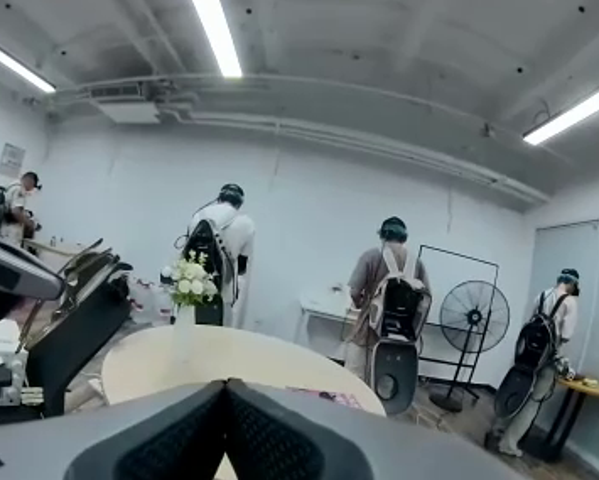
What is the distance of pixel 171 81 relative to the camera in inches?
93.34

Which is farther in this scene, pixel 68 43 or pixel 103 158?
pixel 103 158

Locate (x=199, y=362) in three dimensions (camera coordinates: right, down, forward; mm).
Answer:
(-340, 443, 800)

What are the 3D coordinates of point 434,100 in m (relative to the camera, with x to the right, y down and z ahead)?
(1.921, -1.876, 3.271)

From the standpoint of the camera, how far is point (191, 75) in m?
2.274

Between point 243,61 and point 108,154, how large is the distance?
8.197 feet

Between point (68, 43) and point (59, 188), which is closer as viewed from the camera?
point (68, 43)

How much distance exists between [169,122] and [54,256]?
250.4 centimetres

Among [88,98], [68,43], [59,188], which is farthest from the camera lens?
[59,188]

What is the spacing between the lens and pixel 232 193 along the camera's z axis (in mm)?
1723

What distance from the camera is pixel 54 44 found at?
1833 mm

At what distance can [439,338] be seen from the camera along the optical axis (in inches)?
126.54

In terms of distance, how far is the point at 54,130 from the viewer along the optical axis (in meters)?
3.130

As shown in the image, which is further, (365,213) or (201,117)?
(365,213)

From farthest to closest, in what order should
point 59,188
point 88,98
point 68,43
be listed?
point 59,188
point 88,98
point 68,43

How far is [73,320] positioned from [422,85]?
4.130 m

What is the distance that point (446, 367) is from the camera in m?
3.223

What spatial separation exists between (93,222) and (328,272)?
356.5cm

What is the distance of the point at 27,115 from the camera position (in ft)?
8.182

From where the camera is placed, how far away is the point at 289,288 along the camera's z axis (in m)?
3.213

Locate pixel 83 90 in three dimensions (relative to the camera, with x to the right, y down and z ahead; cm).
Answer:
(-294.2, -227.7, 252.4)

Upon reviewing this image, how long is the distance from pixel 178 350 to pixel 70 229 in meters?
4.021

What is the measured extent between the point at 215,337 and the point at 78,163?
4208 mm
